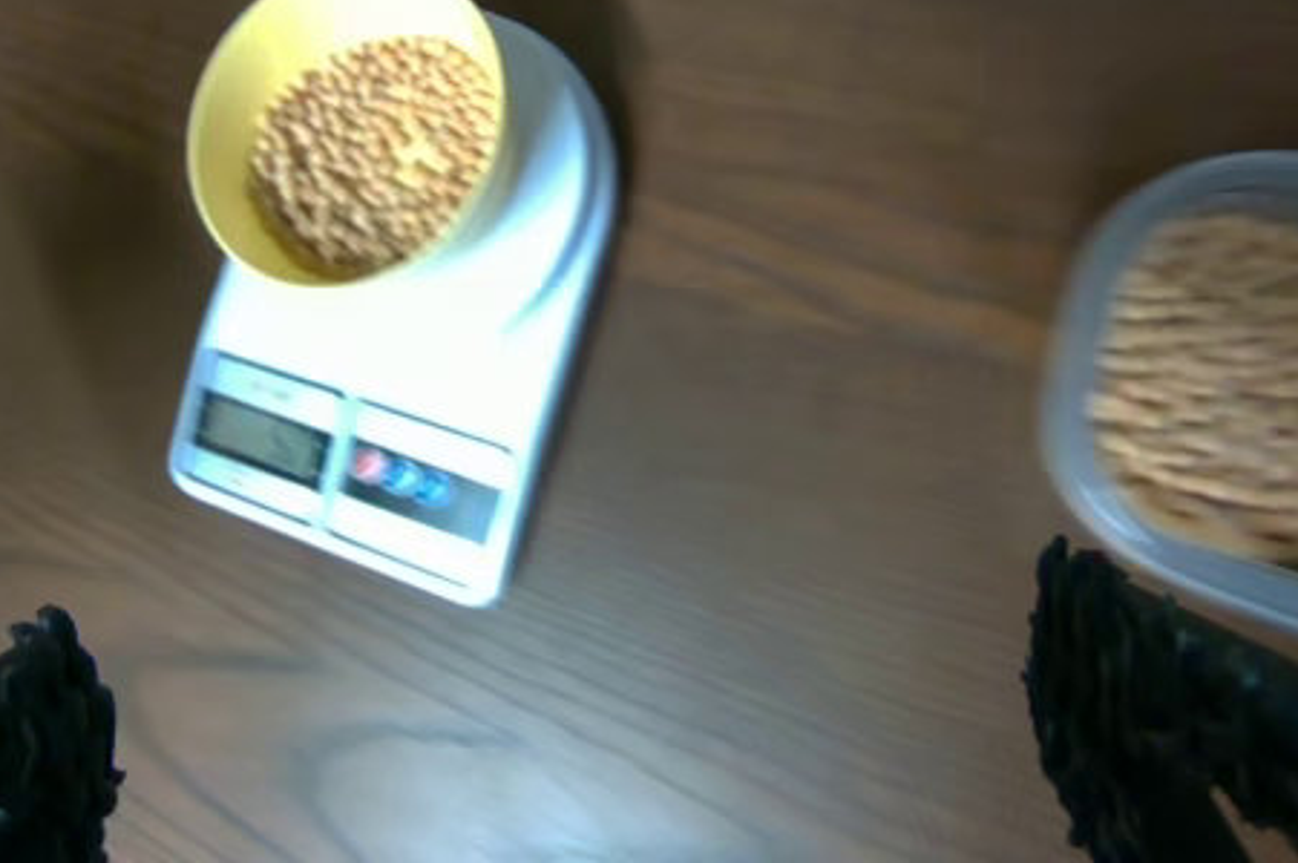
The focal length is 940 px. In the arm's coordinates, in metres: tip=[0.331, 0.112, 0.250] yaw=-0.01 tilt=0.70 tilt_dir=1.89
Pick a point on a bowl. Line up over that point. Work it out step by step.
Bowl: pixel (352, 1)
Where the gripper would land: (718, 594)
Gap right in the image ≈ -0.116 m
Gap up in the image ≈ 0.207 m
Image right, in the arm's axes = (cos(yaw), sin(yaw)) = (cos(-0.01), sin(-0.01)) = (1.000, -0.010)
Image up, in the arm's axes = (-sin(yaw), cos(yaw)) = (0.010, 1.000)
Move = gap right * image right + gap up * image up = -0.116 * (1.000, -0.010) + 0.207 * (0.010, 1.000) = (-0.114, 0.208) m
Goal = tip + move = (0.331, 0.112) + (-0.114, 0.208) = (0.217, 0.320) m
Distance to move = sqrt((-0.114)^2 + 0.208^2) = 0.237 m
Lined up to begin with (within 0.02 m)? 0.237 >= 0.02, so no
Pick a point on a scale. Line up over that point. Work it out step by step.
Scale: pixel (372, 398)
Where the gripper would land: (718, 594)
Gap right in the image ≈ -0.128 m
Gap up in the image ≈ 0.073 m
Image right, in the arm's axes = (cos(yaw), sin(yaw)) = (cos(-0.01), sin(-0.01)) = (1.000, -0.010)
Image up, in the arm's axes = (-sin(yaw), cos(yaw)) = (0.010, 1.000)
Move = gap right * image right + gap up * image up = -0.128 * (1.000, -0.010) + 0.073 * (0.010, 1.000) = (-0.127, 0.074) m
Goal = tip + move = (0.331, 0.112) + (-0.127, 0.074) = (0.204, 0.186) m
Distance to move = sqrt((-0.127)^2 + 0.074^2) = 0.147 m
Lined up to begin with (within 0.02 m)? 0.147 >= 0.02, so no
